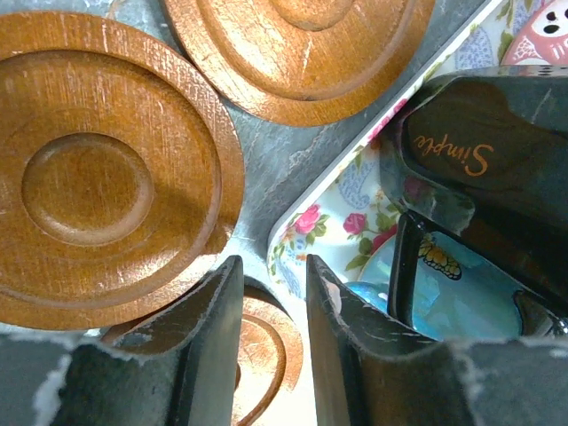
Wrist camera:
Query: Depth check: is point 550,169 in front of point 410,255 from the camera's point of view? Write 1 for yes and 0 for no.
Result: 1
Query: Depth check: is point 311,19 in front of point 17,165 from the camera's point of view? Write 1 for yes and 0 for no.
Result: 0
Query: Depth check: is point 201,122 in front of point 398,74 from the camera's point of view? Write 1 for yes and 0 for no.
Result: 1
Query: Estimate the real-world distance between point 311,19 and point 201,122. Use inches.
Result: 2.2 inches
